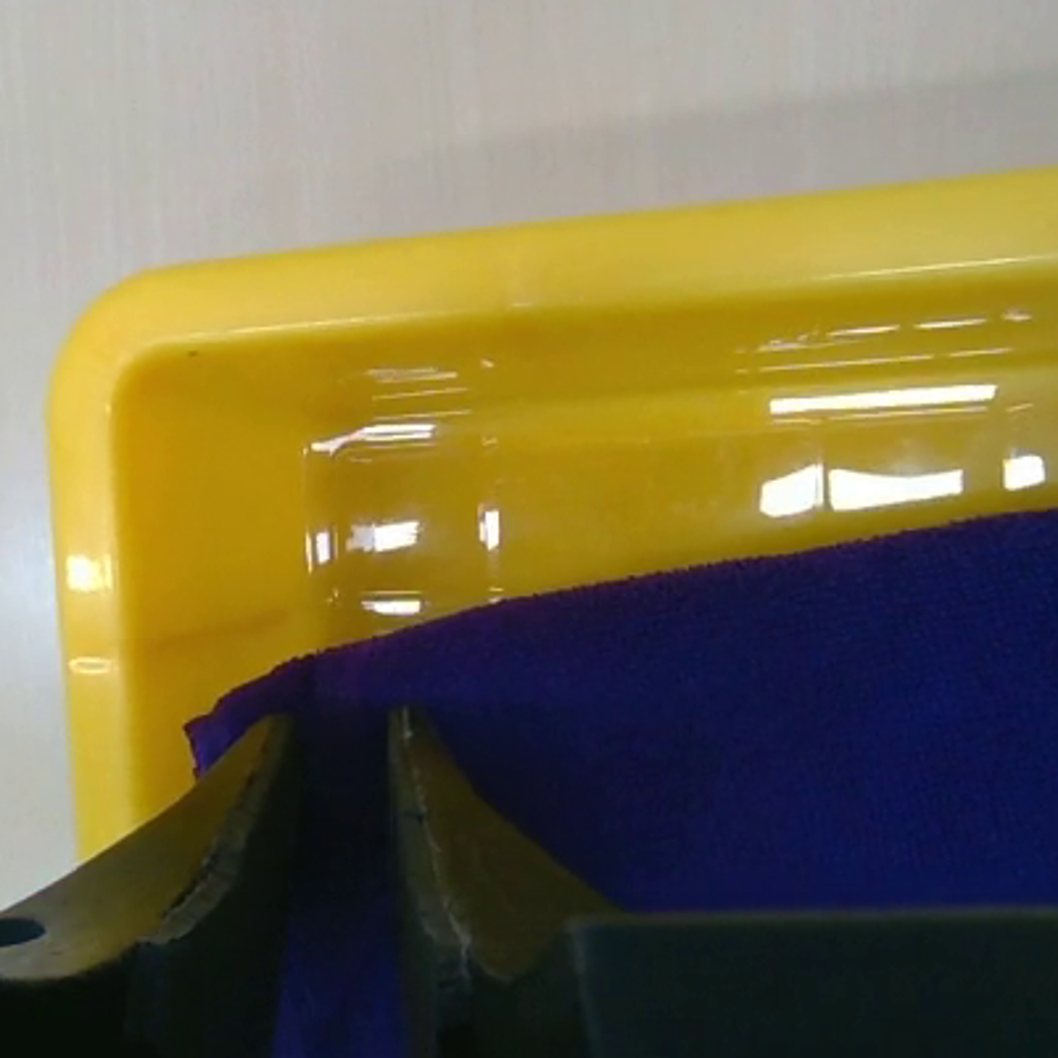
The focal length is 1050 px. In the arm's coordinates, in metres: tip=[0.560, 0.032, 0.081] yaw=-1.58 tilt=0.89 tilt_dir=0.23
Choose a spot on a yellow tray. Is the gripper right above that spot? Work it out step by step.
Yellow tray: pixel (323, 449)
Going straight down, the gripper lands at: (340, 738)
Gap right in the picture ≈ -0.012 m
Gap up in the picture ≈ 0.045 m
Picture right, in the arm's axes = (cos(yaw), sin(yaw)) = (cos(-1.58), sin(-1.58)) = (-0.009, -1.000)
Picture up, in the arm's axes = (-sin(yaw), cos(yaw)) = (1.000, -0.009)
Move = gap right × picture right + gap up × picture up = -0.012 × (-0.009, -1.000) + 0.045 × (1.000, -0.009) = (0.045, 0.012) m
Target = tip + move = (0.560, 0.032) + (0.045, 0.012) = (0.605, 0.044) m
Distance to move = √(0.045² + 0.012²) = 0.047 m
Lined up (within 0.02 m)? 0.047 ≥ 0.02, so no
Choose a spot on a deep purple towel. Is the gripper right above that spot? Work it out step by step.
Deep purple towel: pixel (956, 713)
Going straight down, the gripper lands at: (340, 738)
Gap right in the picture ≈ 0.079 m
Gap up in the picture ≈ 0.005 m
Picture right, in the arm's axes = (cos(yaw), sin(yaw)) = (cos(-1.58), sin(-1.58)) = (-0.009, -1.000)
Picture up, in the arm's axes = (-sin(yaw), cos(yaw)) = (1.000, -0.009)
Move = gap right × picture right + gap up × picture up = 0.079 × (-0.009, -1.000) + 0.005 × (1.000, -0.009) = (0.004, -0.079) m
Target = tip + move = (0.560, 0.032) + (0.004, -0.079) = (0.564, -0.047) m
Distance to move = √(0.004² + (-0.079)²) = 0.079 m
Lined up (within 0.02 m)? 0.079 ≥ 0.02, so no
